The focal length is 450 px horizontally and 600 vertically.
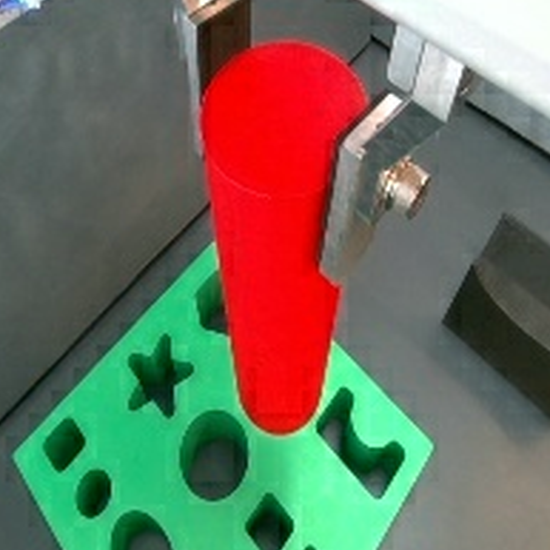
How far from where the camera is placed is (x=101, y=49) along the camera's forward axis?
1.362 ft

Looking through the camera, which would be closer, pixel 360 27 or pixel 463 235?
pixel 463 235

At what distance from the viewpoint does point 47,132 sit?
39.1 centimetres

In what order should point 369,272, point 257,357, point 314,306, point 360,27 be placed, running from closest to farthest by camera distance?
point 314,306 → point 257,357 → point 369,272 → point 360,27

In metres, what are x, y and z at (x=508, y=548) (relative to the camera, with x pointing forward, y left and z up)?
(0.360, -0.184, -0.162)

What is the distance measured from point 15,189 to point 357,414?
12.75 inches

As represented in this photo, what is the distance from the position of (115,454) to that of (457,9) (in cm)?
32.7

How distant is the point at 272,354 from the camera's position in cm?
18.3

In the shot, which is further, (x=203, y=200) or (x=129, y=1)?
(x=203, y=200)

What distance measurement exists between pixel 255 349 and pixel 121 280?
11.44 inches

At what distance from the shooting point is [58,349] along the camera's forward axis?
0.405 m

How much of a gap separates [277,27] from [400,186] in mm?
467

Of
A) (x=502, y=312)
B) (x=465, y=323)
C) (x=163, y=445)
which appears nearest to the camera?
(x=163, y=445)

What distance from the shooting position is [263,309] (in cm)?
16.2

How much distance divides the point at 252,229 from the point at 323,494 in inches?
9.17

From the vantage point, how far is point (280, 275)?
0.147 meters

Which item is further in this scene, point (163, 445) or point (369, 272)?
point (369, 272)

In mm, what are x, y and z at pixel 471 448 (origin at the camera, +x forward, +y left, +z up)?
(392, -169, -113)

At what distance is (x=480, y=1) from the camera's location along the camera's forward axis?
0.225 ft

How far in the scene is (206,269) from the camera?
0.404 metres

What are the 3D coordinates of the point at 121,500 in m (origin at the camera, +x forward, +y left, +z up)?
(0.316, 0.112, -0.123)

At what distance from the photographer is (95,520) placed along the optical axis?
0.309 m

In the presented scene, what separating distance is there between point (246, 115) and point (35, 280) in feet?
1.085
